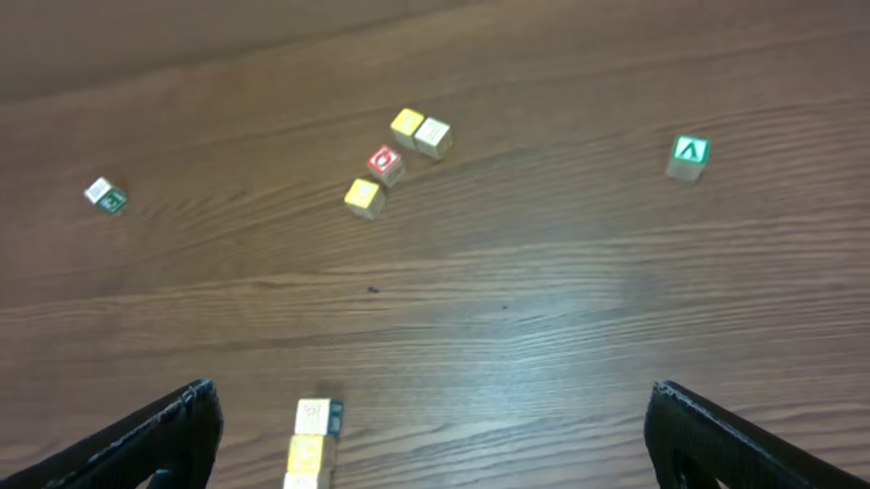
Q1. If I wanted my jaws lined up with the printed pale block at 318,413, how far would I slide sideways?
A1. left by 4.0 in

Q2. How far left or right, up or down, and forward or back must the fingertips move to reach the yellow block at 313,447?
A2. left by 4.1 in, then down by 9.8 in, then forward by 7.9 in

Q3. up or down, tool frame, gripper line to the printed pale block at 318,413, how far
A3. down by 9.1 in

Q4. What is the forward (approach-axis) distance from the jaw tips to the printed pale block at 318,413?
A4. 8.7 in

